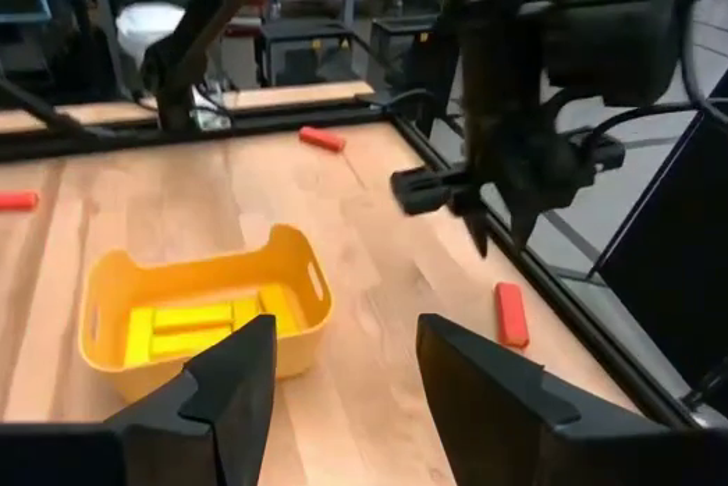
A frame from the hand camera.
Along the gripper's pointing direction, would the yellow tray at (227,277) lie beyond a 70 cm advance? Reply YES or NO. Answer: NO
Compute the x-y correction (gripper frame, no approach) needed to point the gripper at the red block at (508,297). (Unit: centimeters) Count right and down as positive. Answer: (19.9, 15.1)
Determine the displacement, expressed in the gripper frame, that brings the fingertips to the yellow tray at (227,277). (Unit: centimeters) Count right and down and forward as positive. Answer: (-9.2, 13.3, 33.1)
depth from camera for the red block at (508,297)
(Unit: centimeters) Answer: 46.4
